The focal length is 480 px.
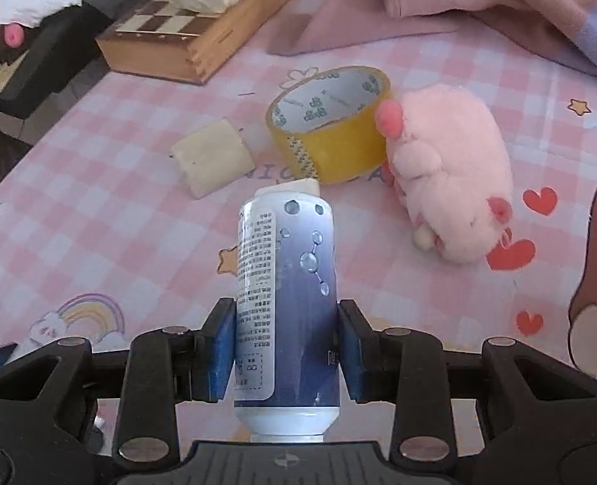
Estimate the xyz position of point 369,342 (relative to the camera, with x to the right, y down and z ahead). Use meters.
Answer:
(0.016, 0.022, 0.103)

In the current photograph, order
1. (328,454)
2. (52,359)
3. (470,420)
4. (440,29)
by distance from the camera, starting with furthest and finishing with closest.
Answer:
1. (440,29)
2. (470,420)
3. (52,359)
4. (328,454)

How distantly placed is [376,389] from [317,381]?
2.8 cm

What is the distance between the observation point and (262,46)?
46.0cm

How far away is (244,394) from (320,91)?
27.7 cm

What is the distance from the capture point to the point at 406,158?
0.261 meters

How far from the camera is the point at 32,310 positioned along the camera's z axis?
32.8 centimetres

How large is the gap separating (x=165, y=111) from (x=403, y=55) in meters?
0.230

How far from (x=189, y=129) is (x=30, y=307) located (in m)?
0.205

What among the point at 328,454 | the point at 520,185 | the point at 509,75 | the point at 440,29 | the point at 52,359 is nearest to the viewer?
the point at 328,454

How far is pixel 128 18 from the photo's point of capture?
1.534ft

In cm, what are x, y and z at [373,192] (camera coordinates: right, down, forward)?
(5.2, -3.4, 32.7)

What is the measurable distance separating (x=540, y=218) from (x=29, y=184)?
445 millimetres

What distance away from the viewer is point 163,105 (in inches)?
17.19

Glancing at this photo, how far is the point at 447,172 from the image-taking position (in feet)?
0.830

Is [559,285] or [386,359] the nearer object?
[386,359]

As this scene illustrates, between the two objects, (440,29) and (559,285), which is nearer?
(559,285)

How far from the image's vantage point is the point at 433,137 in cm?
25.5

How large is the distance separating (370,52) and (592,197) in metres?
0.242

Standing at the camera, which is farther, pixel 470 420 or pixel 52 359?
pixel 470 420

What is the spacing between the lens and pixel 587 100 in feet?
1.100

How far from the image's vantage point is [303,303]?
129mm

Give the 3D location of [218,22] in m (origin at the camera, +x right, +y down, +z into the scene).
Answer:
(-0.077, -0.211, 0.421)
